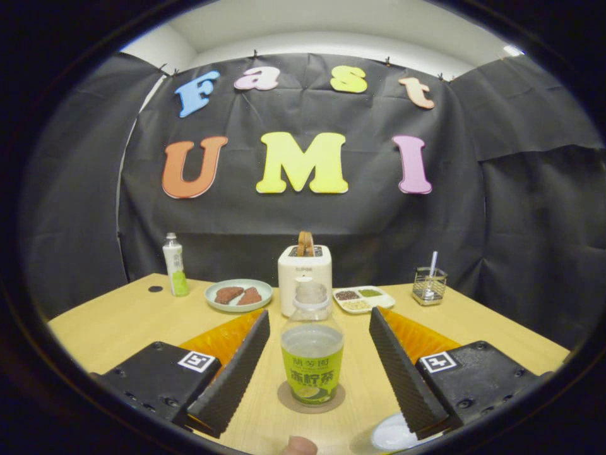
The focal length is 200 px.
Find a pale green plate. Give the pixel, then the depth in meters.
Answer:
[238,295], 0.546 meters

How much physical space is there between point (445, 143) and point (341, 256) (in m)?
0.80

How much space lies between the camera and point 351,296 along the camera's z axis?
0.54 metres

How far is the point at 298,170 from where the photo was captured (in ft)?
2.39

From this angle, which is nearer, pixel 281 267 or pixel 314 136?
pixel 281 267

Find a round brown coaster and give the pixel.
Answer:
[312,408]

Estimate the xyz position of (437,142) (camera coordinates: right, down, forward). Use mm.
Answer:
(607, -456, 699)

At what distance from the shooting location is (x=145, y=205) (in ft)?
2.28

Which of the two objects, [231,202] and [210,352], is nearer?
[210,352]

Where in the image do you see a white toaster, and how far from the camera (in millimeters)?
(305, 268), 432 millimeters

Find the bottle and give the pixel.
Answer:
(312, 354)

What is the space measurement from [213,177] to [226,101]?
461mm

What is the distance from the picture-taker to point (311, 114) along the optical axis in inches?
28.95

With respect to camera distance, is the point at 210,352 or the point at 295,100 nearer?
the point at 210,352

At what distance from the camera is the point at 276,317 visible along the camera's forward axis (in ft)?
1.45

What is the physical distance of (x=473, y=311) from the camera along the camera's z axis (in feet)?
1.14

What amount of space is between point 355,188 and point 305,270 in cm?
43.9

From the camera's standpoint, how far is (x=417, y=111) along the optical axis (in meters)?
0.71

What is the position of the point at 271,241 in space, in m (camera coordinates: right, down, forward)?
(-0.111, 0.057, 0.711)

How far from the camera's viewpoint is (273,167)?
0.73 metres

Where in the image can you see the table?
(116, 321)

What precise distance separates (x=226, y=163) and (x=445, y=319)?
92.3 cm

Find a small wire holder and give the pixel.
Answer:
[429, 286]
